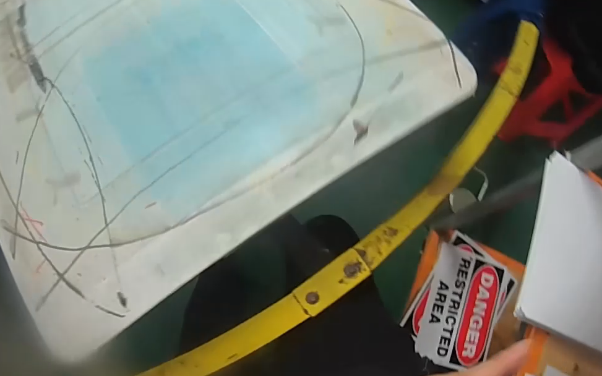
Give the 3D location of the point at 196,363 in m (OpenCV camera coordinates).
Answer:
(-0.143, 0.230, 0.456)

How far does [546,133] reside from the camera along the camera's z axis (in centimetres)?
125.3

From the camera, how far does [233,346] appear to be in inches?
18.42

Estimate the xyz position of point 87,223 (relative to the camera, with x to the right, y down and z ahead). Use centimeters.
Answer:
(-22.3, 2.8, 35.2)

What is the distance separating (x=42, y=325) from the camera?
0.32 metres

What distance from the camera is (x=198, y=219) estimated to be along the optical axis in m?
0.36

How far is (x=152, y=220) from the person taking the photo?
35.7 cm

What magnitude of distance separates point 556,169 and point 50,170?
67.7 centimetres

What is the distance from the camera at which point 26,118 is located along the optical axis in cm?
38.5

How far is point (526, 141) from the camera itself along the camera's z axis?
1300 mm

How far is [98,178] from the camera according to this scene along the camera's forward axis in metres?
0.37

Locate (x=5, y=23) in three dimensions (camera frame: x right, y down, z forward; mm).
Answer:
(-471, -302, 438)

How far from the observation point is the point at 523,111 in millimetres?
1198
